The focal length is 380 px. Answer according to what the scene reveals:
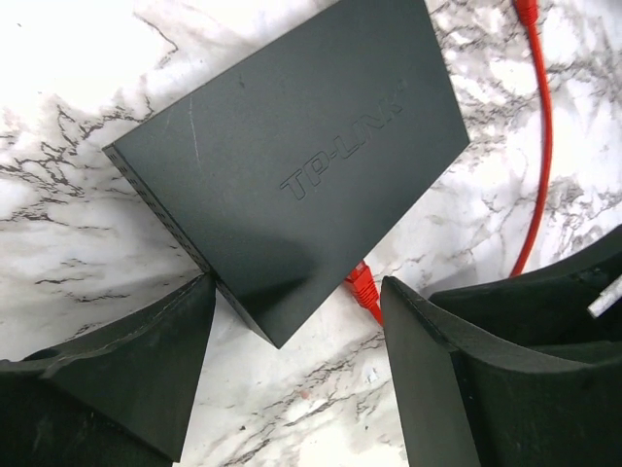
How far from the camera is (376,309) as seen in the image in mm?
210

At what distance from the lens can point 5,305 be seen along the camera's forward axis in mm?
123

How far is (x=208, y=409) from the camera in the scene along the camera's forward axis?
170mm

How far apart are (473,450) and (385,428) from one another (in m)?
0.197

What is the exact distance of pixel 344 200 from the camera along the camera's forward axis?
16.6cm

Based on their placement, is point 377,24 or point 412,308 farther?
point 377,24

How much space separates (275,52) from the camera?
0.461ft

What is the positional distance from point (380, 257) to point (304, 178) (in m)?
0.089

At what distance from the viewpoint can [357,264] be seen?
0.571ft

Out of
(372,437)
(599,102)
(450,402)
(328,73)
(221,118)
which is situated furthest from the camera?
(599,102)

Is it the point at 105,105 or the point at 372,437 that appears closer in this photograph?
the point at 105,105

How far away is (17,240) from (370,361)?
184 mm

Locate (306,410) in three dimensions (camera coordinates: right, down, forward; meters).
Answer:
(-0.004, 0.092, 0.204)

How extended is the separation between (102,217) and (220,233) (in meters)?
0.044

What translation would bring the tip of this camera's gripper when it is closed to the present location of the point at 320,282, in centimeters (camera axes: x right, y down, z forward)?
(0.9, 0.0, 1.3)

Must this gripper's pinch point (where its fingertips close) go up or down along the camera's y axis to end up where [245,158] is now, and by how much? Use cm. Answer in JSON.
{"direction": "up", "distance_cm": 4.7}

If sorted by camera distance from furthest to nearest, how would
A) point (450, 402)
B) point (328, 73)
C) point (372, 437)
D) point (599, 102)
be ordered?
1. point (599, 102)
2. point (372, 437)
3. point (328, 73)
4. point (450, 402)

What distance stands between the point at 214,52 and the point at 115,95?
1.69 inches

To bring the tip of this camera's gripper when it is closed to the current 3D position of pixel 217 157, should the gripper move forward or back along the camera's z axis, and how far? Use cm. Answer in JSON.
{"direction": "back", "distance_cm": 1.9}

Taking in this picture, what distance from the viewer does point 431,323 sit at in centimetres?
9.5

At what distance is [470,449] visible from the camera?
69mm

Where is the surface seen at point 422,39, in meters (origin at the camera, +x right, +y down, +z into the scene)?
(0.053, -0.098, 0.186)

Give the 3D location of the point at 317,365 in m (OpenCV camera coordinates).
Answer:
(0.002, 0.068, 0.205)

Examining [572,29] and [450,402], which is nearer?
[450,402]

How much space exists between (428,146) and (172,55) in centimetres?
12.6

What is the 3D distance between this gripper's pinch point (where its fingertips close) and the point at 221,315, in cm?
4.2

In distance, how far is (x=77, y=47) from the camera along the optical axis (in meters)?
0.125
